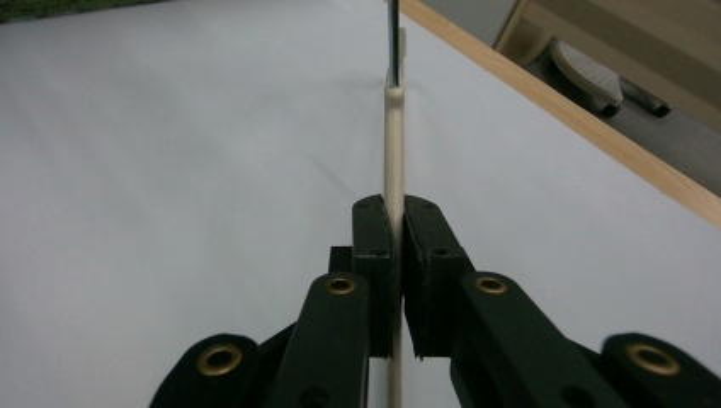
In this image, the depth of point (323, 165) is roughly 26 centimetres.
The camera is separated from point (329, 62) by 33 centimetres.
Measured from the camera, point (366, 85) is 32 centimetres away.
Point (337, 153) is at a depth of 26 centimetres.
Looking through the camera, point (655, 192) is about 32 centimetres away.
